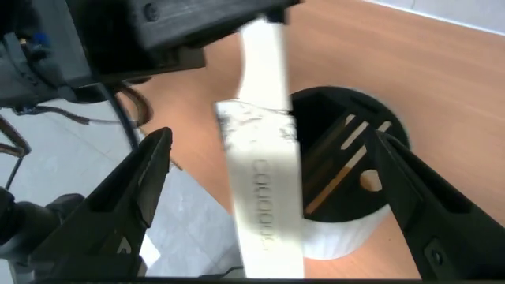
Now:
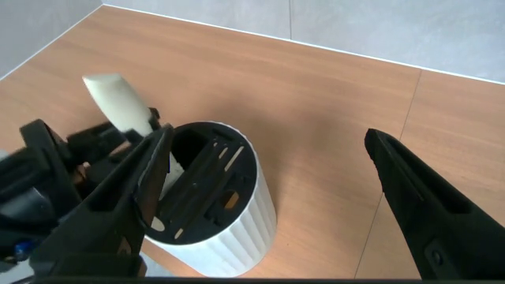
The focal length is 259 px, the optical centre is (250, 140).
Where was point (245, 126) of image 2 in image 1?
hidden
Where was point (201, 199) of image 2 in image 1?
[333, 173]
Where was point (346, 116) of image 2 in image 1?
[471, 107]
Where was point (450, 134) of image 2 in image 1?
out of view
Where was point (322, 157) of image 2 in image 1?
[435, 150]
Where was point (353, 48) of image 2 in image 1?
[497, 25]
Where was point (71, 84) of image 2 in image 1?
hidden
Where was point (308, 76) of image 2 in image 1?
[425, 56]
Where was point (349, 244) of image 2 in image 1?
hidden
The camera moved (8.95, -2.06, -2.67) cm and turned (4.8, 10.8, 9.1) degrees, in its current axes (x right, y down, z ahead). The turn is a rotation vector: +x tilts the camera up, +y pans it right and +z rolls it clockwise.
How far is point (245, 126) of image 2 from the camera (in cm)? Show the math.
Match in image 1: hidden, so can't triangulate
Estimated depth ≈ 58.9 cm
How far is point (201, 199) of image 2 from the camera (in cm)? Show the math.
Match in image 1: (333, 173)
Lens distortion: small
Without the rotation = (333, 173) rotated by (-4.8, -10.8, -9.1) degrees = (288, 184)
Disparity in x = 288 - 201 = 87 px
Pixels from centre = 288 - 250 = 38 px
Depth = (focal length × move right - pixels from centre × move ahead) / disparity = (259 × 8.95 - 38 × (-2.67)) / 87 = (2318.05 - (-101.46)) / 87 = 2419.51 / 87 = 27.8 cm
